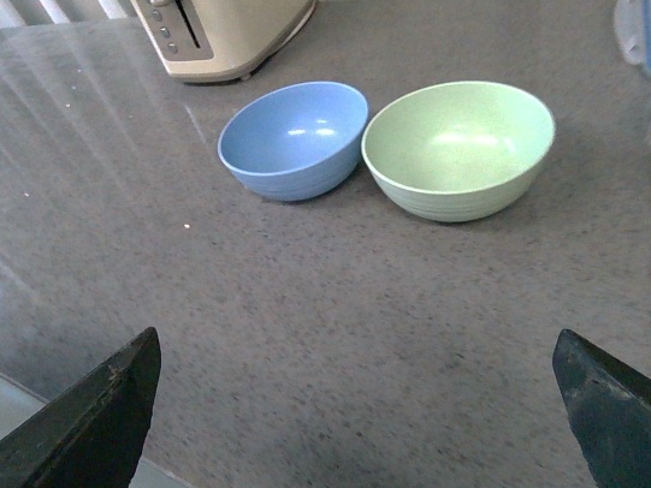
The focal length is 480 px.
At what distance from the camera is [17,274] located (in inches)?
17.74

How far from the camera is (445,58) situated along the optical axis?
0.524 metres

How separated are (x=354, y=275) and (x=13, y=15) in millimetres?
1180

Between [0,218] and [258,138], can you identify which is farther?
[0,218]

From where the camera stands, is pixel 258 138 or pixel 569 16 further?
pixel 569 16

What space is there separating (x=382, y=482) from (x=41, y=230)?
0.431 meters

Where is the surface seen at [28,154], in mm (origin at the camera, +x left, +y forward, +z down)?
(402, 626, -121)

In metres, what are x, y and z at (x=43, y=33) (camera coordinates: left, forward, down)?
(0.640, 1.046, -0.480)

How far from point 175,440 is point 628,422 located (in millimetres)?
272

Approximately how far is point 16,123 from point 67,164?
0.229 metres

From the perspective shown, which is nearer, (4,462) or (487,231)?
(4,462)

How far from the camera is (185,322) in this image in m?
0.356

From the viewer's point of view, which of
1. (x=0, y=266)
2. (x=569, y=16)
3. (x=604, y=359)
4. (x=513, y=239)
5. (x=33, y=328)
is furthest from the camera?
(x=569, y=16)

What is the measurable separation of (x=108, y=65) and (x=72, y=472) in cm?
85.0

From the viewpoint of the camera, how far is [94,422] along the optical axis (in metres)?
0.073

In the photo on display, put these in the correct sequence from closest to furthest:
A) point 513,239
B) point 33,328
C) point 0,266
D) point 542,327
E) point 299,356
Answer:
point 542,327
point 299,356
point 513,239
point 33,328
point 0,266

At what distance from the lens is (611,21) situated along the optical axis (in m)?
0.490

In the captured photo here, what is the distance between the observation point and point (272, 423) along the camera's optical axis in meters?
0.285

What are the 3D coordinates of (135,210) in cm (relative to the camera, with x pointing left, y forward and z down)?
(19.0, 47.0, -3.3)

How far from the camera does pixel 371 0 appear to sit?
2.257 feet

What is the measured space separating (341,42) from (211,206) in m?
0.312

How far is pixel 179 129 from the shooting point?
562 millimetres

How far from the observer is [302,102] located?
1.490 ft
